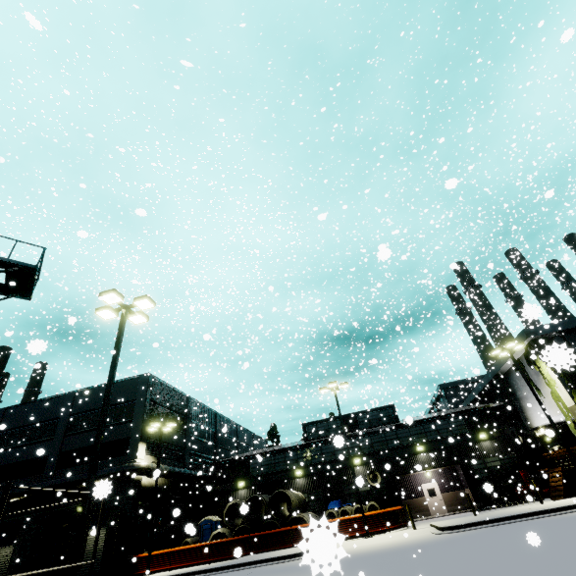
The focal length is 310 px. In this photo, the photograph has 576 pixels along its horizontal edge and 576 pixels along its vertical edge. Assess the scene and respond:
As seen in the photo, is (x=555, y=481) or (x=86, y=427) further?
(x=86, y=427)

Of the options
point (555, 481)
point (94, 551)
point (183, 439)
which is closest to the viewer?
point (94, 551)

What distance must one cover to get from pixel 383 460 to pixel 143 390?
78.7 ft

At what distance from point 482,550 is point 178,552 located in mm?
21758

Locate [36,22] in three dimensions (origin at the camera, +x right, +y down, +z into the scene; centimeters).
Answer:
(-246, -260, 307)

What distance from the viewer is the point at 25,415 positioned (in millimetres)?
31917

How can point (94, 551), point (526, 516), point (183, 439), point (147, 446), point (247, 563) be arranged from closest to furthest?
point (94, 551)
point (526, 516)
point (247, 563)
point (147, 446)
point (183, 439)

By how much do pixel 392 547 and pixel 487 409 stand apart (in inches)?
844

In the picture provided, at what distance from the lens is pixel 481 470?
28508 mm

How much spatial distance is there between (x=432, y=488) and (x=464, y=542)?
68.1 ft

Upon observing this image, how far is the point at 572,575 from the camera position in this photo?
6219 mm

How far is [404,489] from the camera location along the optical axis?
30604 mm

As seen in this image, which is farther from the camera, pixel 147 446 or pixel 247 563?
pixel 147 446

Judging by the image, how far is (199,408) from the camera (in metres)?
39.8

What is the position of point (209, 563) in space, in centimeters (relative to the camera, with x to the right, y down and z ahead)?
(-544, 1917, 2213)

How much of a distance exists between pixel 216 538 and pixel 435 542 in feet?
63.5

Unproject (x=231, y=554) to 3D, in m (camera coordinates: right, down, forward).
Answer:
(-3.94, 18.57, 22.13)

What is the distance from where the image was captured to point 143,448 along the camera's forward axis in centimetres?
2766

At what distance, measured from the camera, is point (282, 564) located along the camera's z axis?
16.3 metres

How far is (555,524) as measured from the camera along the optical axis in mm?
12825

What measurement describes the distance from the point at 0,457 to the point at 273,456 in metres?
25.7

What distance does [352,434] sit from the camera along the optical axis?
106 feet

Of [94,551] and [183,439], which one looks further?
[183,439]
